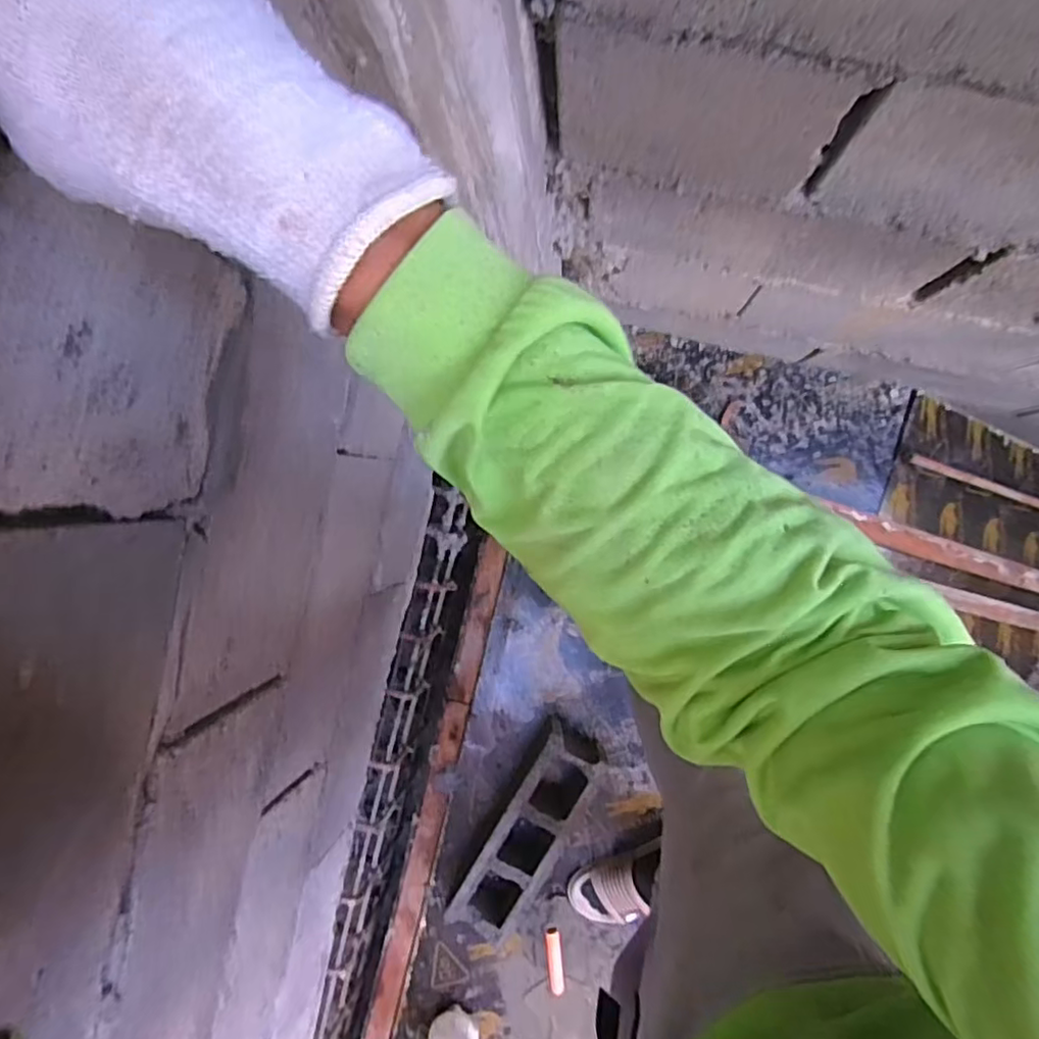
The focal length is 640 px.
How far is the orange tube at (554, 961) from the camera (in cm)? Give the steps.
Edges: (551, 926), (557, 997)
Real span ≈ 13.1 cm
Span in pixels = √((557 − 551)² + (997 − 926)²) = 71 px
Distance = focal length × real span / span in pixels = 640 × 13.1 / 71 = 118.1 cm
